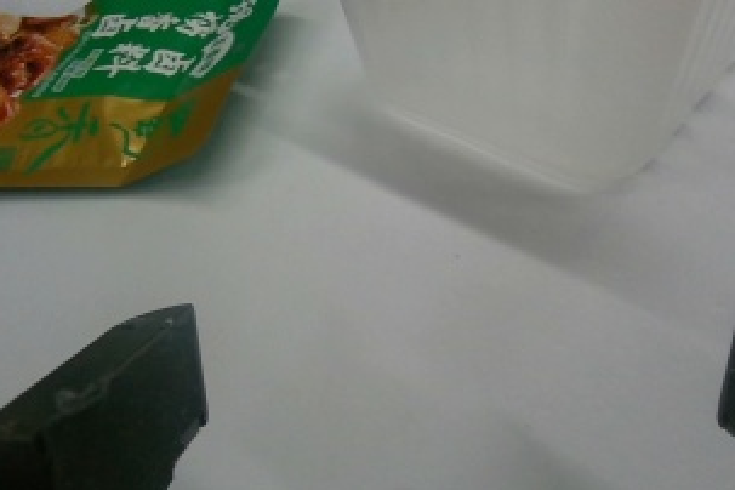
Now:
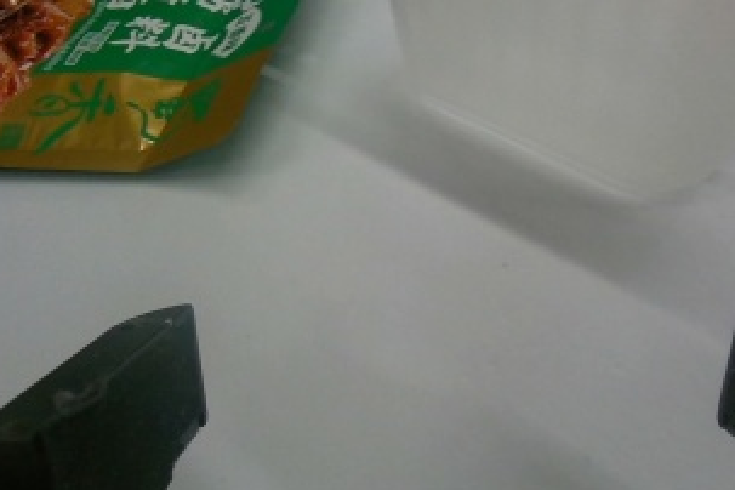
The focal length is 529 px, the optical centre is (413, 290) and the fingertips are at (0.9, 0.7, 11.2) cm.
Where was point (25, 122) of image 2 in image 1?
[16, 145]
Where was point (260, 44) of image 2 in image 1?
[231, 64]
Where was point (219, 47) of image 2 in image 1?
[195, 68]
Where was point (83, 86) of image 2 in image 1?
[70, 109]
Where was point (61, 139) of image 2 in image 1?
[49, 159]
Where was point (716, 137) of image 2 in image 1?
[641, 127]
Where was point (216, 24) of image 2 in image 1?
[193, 47]
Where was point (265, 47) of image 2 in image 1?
[236, 66]
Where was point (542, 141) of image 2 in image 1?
[492, 142]
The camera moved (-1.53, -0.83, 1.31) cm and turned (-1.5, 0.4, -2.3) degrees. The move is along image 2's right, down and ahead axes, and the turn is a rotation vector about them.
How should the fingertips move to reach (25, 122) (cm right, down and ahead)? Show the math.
Match in image 1: (16, 145)
Lens distortion: small, but the parallax is too slight for a reliable depth
Estimated depth ≈ 23.6 cm
Right of the camera ≈ -17.5 cm
Down from the camera ≈ -7.6 cm
Offset = (right, down, depth) - fingertips = (-17.5, -7.6, 23.6) - (0.9, 0.7, 11.2) = (-18.4, -8.3, 12.4) cm
Between the fingers? no
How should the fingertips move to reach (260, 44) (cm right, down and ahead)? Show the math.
Match in image 1: (231, 64)
Lens distortion: small
Corrected for the turn = (231, 64) rotated by (1.5, -0.4, 2.3) degrees = (234, 40)
Disparity in x = 234 - 260 = -26 px
Pixels from centre = 234 - 413 = -179 px
Depth = (focal length · move right - pixels from centre · move ahead) / disparity = (529 · (-1.53) - (-179) · 1.31) / (-26) = (-809.37 - (-234.49)) / (-26) = -574.88 / (-26) = 22.1 cm
Right of the camera = (x - centre x) · depth / focal length = (260 - 413) · 22.1 / 529 = -6.4 cm
Down from the camera = (y - centre y) · depth / focal length = (44 - 290) · 22.1 / 529 = -10.3 cm
Offset = (right, down, depth) - fingertips = (-6.4, -10.3, 22.1) - (0.9, 0.7, 11.2) = (-7.3, -11.0, 10.9) cm
Between the fingers? no
